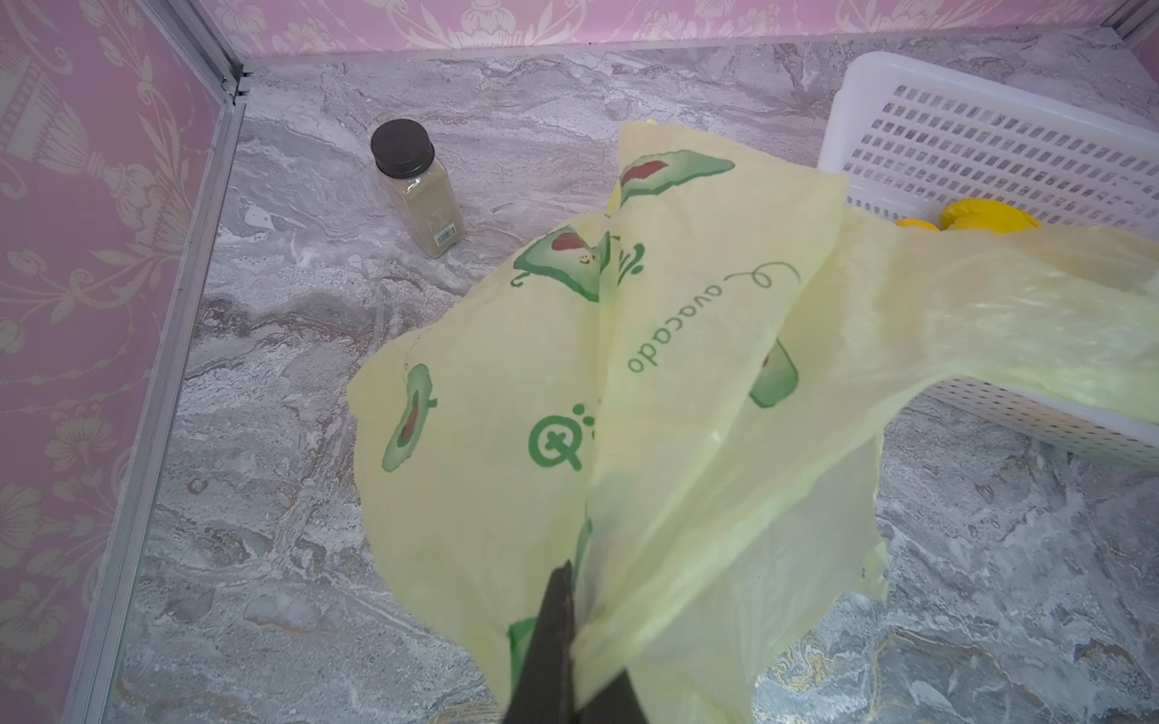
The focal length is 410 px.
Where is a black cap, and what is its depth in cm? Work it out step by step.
Position in the image: (400, 142)
Opposite edges: (391, 120), (412, 176)
Span in the image = sqrt((412 - 391)**2 + (176 - 120)**2) = 60 px
Real span ~ 4.4 cm
Distance from the camera = focal length * real span / span in the image = 410 * 4.4 / 60 = 30.1 cm
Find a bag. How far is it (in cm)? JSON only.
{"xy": [666, 310], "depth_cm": 12.3}
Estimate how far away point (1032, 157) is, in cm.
37.2
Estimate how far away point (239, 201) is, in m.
0.40
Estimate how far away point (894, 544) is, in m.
0.32
